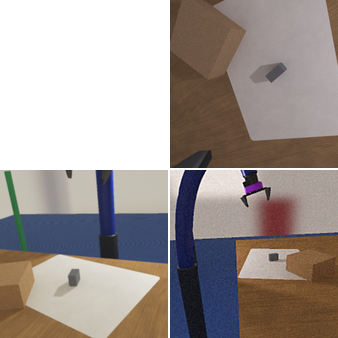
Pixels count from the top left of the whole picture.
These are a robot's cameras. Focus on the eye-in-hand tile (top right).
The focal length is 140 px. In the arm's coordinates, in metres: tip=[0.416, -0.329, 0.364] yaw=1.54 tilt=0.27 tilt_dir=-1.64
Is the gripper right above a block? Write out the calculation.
Block: pixel (276, 72)
Where the gripper would land: (309, 71)
Error right in the image ≈ -0.081 m
Error up in the image ≈ 0.000 m
Image right, in the arm's axes = (cos(yaw), sin(yaw)) = (cos(1.54), sin(1.54)) = (0.031, 1.000)
Image up, in the arm's axes = (-sin(yaw), cos(yaw)) = (-1.000, 0.031)
Move = error right * image right + error up * image up = -0.081 * (0.031, 1.000) + 0.000 * (-1.000, 0.031) = (-0.003, -0.081) m
Goal = tip + move = (0.416, -0.329) + (-0.003, -0.081) = (0.413, -0.410) m
Length of the move = sqrt((-0.003)^2 + (-0.081)^2) = 0.081 m
Lined up (within 0.02 m)? 0.081 >= 0.02, so no
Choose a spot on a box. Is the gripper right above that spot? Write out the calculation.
Box: pixel (205, 38)
Where the gripper would land: (309, 71)
Error right in the image ≈ -0.249 m
Error up in the image ≈ 0.078 m
Image right, in the arm's axes = (cos(yaw), sin(yaw)) = (cos(1.54), sin(1.54)) = (0.031, 1.000)
Image up, in the arm's axes = (-sin(yaw), cos(yaw)) = (-1.000, 0.031)
Move = error right * image right + error up * image up = -0.249 * (0.031, 1.000) + 0.078 * (-1.000, 0.031) = (-0.086, -0.247) m
Goal = tip + move = (0.416, -0.329) + (-0.086, -0.247) = (0.330, -0.576) m
Length of the move = sqrt((-0.086)^2 + (-0.247)^2) = 0.262 m
Lined up (within 0.02 m)? 0.262 >= 0.02, so no
